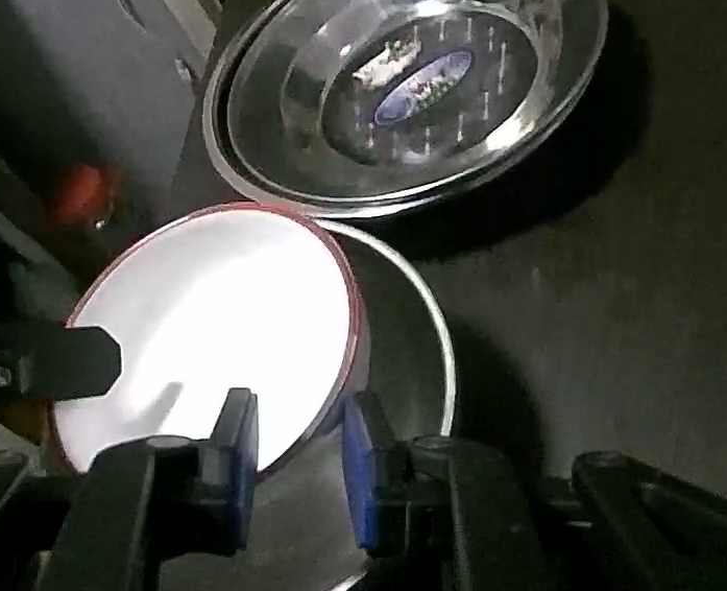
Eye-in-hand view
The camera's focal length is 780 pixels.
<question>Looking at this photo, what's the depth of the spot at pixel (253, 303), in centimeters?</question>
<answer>About 18.9 cm</answer>
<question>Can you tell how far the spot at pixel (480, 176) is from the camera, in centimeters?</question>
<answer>About 24.6 cm</answer>
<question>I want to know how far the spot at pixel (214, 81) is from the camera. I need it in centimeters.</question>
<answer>About 32.7 cm</answer>
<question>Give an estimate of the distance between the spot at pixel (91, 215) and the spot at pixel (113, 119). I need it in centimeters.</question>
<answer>About 18.3 cm</answer>
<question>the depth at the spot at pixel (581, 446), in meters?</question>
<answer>About 0.221 m</answer>
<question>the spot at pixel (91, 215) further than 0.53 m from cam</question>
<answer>Yes</answer>
